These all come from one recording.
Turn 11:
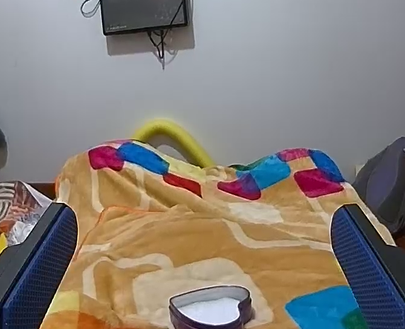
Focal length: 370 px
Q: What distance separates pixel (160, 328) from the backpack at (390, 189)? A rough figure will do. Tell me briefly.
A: I'd say 1.3m.
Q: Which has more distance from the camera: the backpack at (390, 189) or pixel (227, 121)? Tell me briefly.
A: The more distant is pixel (227, 121).
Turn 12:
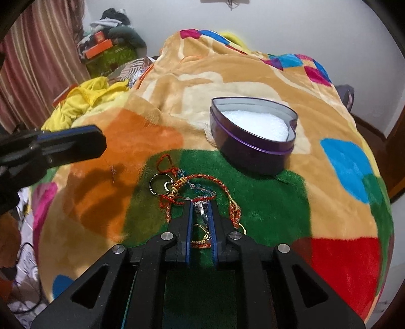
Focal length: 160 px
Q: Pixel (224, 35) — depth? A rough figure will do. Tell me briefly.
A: Looks like 1.0m.
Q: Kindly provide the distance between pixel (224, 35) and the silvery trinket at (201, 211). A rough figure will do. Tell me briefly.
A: Looks like 1.4m.
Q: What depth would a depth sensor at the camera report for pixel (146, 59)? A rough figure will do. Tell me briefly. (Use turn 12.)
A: Roughly 0.8m from the viewpoint.
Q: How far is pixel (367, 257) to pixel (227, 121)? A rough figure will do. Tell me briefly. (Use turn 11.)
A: About 1.6m.
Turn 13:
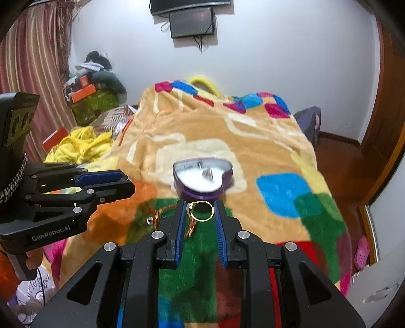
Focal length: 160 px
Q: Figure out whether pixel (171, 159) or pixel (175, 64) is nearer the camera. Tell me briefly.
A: Pretty sure it's pixel (171, 159).
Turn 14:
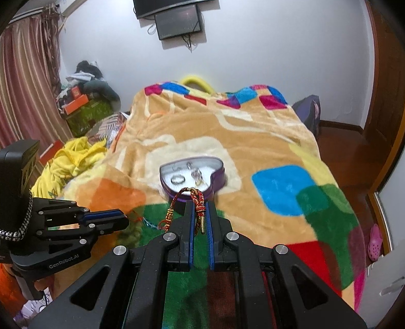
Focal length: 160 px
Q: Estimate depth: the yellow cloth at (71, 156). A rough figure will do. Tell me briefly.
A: Estimated at 0.5m.
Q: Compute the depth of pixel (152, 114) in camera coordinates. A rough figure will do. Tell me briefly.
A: I'd estimate 0.6m.
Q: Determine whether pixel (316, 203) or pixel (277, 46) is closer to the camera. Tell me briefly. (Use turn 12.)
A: Closer: pixel (316, 203)
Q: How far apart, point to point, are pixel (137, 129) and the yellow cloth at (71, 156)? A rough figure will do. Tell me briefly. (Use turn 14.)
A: Looks like 0.3m.
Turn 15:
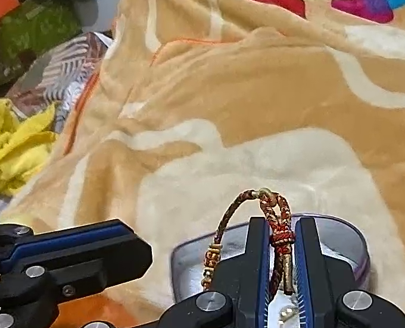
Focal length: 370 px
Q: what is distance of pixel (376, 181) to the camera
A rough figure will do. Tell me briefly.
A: Its depth is about 0.2m.
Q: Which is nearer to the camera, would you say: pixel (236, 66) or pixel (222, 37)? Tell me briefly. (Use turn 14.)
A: Pixel (222, 37) is in front.
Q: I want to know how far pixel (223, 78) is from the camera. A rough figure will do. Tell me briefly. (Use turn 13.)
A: Somewhere near 1.3m.
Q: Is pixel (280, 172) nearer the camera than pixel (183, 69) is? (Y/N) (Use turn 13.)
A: Y
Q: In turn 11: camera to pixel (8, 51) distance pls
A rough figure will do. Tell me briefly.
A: About 1.7m from the camera.
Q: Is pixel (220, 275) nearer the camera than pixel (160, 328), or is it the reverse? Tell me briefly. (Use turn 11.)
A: Pixel (160, 328), I think.
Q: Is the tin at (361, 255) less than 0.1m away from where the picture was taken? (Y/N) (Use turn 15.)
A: N
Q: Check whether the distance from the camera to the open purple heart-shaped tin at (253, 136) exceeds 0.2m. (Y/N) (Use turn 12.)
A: N
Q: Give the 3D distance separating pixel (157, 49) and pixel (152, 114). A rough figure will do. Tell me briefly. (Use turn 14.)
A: Best guess: 1.1m.
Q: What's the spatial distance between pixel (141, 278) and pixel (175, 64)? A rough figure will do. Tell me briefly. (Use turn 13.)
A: Best guess: 1.6m.
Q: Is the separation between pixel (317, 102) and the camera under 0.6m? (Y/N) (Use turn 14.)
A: N
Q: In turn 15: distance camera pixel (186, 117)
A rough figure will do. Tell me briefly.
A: Approximately 0.3m.
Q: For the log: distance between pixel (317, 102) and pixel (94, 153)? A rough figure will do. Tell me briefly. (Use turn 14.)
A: Approximately 1.6m.
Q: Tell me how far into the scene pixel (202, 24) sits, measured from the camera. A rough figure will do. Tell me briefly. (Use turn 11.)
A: Its depth is about 1.6m.
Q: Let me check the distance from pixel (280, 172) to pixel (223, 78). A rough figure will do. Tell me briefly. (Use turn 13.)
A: Best guess: 1.3m.
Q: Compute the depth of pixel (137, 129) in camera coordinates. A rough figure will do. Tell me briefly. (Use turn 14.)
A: 0.6m or so.
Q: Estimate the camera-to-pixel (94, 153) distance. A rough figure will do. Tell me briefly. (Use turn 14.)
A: Close to 0.5m.
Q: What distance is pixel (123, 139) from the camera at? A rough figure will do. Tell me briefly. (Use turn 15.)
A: The camera is 0.3m from pixel (123, 139).
